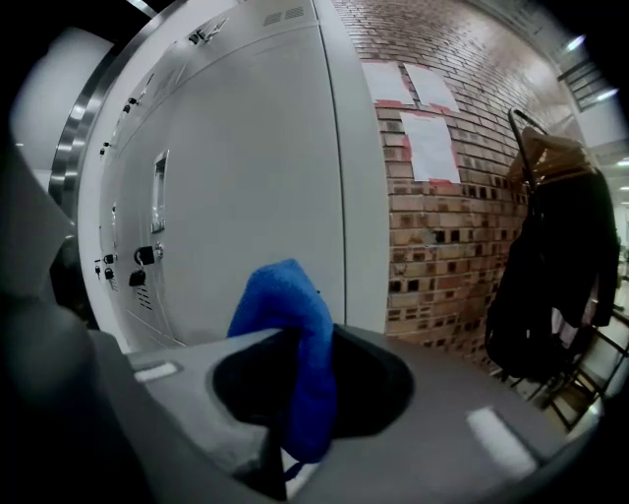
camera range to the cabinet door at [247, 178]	10.8 centimetres.
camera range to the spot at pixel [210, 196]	11.6 centimetres.
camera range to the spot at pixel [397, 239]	48.5 centimetres.
